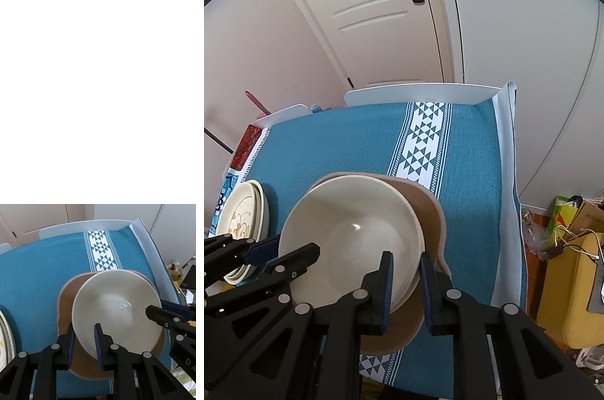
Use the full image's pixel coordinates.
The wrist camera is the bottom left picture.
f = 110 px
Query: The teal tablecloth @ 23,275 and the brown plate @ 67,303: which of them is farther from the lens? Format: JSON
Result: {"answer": "teal tablecloth"}
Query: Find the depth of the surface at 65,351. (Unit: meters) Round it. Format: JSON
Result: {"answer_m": 0.07}
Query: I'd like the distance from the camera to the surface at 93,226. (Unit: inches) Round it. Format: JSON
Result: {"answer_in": 10}
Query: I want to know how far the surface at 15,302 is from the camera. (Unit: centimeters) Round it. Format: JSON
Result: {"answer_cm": 17}
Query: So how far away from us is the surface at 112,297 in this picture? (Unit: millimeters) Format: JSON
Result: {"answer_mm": 148}
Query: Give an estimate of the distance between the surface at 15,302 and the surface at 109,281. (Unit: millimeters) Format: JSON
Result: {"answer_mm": 189}
